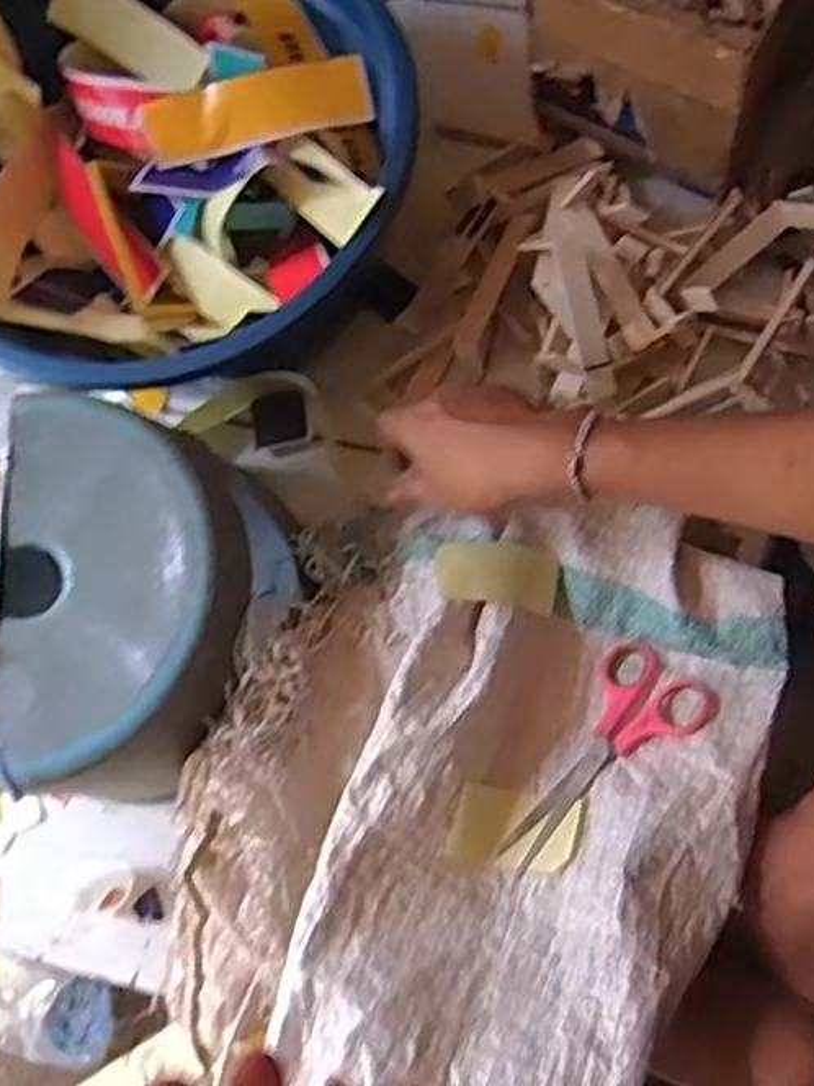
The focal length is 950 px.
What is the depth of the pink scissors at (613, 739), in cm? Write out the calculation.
Edge pixels: (649, 645), (522, 871)
Physical size parallel to the image plane ≈ 15.5 cm
Size in the image = √((649 − 522)² + (871 − 645)²) = 259 px
Distance = focal length × physical size ÷ size in the image = 950 × 15.5 ÷ 259 = 56.9 cm
